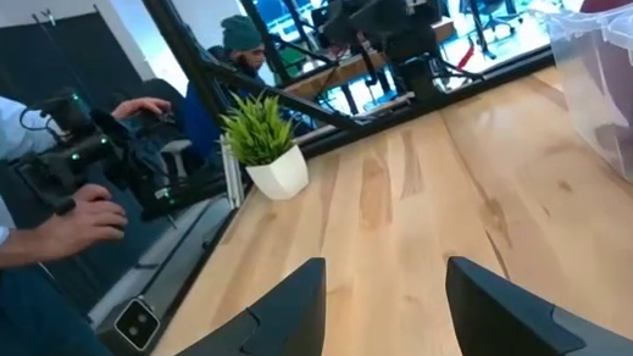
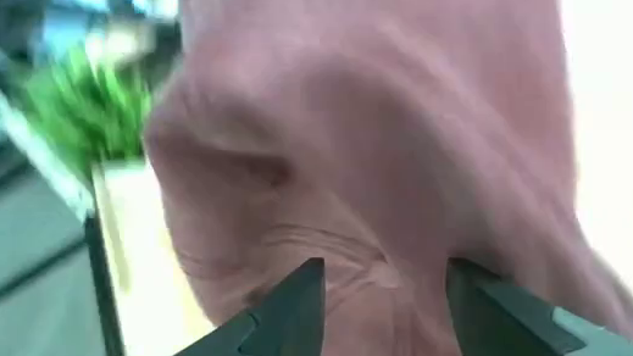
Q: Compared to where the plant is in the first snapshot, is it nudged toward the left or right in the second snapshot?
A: left
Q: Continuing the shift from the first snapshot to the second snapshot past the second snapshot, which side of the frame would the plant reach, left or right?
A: left
